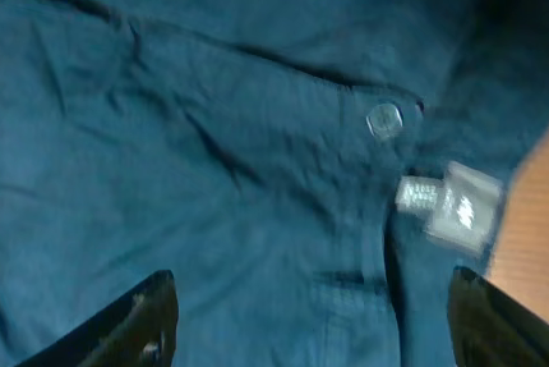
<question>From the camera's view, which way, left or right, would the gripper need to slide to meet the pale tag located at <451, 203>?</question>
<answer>right</answer>
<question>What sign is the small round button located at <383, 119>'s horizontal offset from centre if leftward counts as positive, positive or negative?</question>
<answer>negative</answer>
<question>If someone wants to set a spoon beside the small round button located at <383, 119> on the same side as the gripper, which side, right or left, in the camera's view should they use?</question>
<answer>left</answer>
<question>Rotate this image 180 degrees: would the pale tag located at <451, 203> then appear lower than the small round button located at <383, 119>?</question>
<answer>no</answer>
